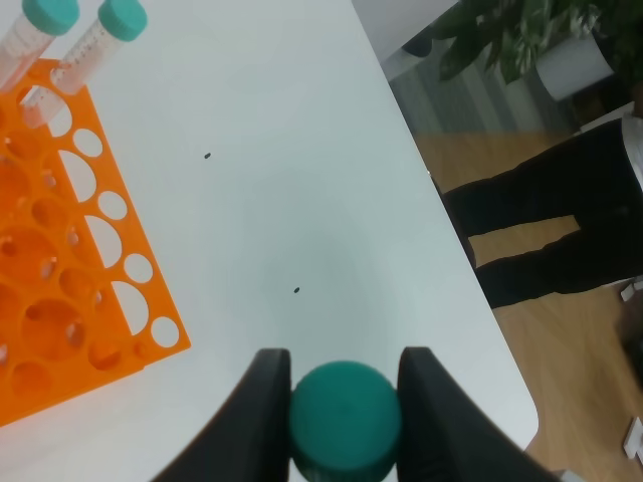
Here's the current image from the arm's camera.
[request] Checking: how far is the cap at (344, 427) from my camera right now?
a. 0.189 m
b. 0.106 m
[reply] b
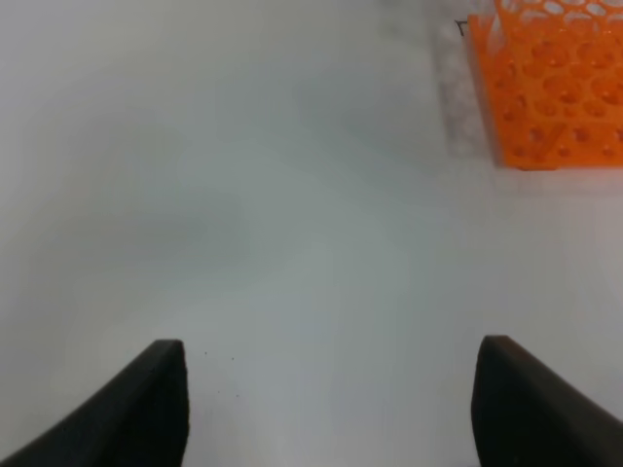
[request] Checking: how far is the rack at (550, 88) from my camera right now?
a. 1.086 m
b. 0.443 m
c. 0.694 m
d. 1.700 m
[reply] b
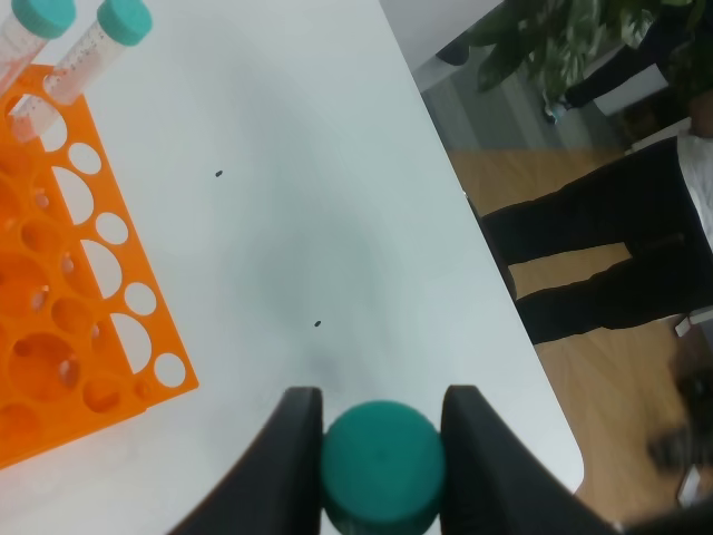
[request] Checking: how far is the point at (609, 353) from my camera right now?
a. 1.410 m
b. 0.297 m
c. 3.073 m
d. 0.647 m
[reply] c
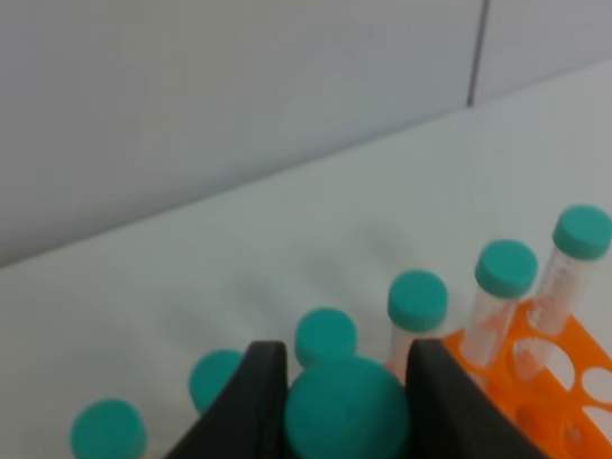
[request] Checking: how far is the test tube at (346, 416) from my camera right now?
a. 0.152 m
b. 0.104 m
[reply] b
